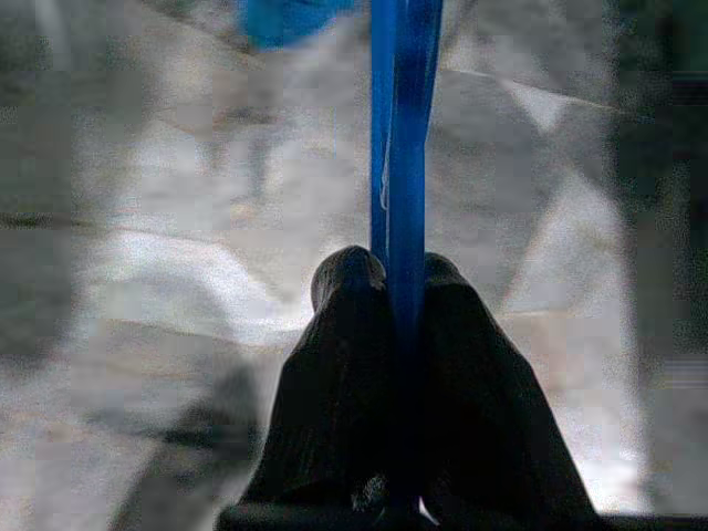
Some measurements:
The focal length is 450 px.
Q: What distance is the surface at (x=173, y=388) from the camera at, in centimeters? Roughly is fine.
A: approximately 66 centimeters
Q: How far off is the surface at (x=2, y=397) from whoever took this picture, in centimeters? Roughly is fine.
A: approximately 64 centimeters
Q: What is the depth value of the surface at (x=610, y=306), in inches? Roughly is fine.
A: approximately 31 inches
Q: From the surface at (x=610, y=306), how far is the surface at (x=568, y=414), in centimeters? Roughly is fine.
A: approximately 20 centimeters
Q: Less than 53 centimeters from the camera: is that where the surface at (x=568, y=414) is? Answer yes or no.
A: no
